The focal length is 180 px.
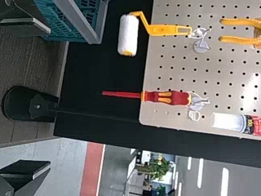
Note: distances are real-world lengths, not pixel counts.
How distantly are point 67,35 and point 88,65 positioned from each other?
125mm

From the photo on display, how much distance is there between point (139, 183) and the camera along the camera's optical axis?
146.05 inches

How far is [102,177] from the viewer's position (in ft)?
9.672

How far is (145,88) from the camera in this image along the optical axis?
46.5cm

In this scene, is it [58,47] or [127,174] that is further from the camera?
[127,174]

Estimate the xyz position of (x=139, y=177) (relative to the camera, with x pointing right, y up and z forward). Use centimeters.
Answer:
(18.1, -166.3, 373.0)

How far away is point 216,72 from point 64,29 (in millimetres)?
380

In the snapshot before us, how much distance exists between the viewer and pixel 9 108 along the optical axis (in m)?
0.379

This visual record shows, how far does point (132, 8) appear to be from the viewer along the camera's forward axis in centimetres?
52.1

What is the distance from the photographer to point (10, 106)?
384 mm

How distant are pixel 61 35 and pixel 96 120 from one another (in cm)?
24.3

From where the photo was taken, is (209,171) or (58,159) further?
(209,171)

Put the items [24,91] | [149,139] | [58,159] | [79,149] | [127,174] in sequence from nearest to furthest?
[24,91], [149,139], [58,159], [79,149], [127,174]

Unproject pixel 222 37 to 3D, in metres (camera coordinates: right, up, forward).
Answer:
(0.187, 0.124, 0.354)

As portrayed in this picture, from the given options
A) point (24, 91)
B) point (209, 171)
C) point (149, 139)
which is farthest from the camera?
point (209, 171)

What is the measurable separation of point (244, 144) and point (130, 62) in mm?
367

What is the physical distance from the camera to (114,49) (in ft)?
1.719

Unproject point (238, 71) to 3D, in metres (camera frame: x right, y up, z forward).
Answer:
(0.267, 0.065, 0.428)

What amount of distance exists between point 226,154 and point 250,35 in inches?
12.03

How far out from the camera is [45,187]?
1.757 m

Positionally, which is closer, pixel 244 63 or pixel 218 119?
pixel 218 119

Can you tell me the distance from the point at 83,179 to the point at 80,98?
267.9cm

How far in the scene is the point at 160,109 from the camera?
1.478 feet
